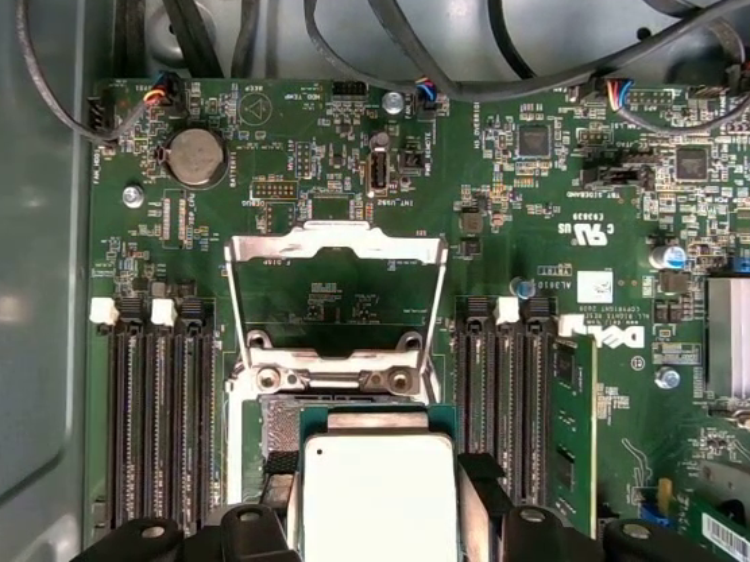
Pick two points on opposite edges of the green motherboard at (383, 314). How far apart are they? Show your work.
Physical size ~ 21.7 cm
Edge pixels: (92, 303), (730, 328)
Size in pixels = sqrt((730 - 92)**2 + (328 - 303)**2) = 638 px
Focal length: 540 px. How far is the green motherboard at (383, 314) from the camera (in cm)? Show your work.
Distance = focal length * physical size / size in pixels = 540 * 21.7 / 638 = 18.4 cm
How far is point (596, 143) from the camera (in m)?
0.194
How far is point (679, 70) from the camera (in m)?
0.208
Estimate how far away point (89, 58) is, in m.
0.195
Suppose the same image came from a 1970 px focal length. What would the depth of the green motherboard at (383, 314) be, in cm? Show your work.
Distance = focal length * physical size / size in pixels = 1970 * 21.7 / 638 = 67.0 cm
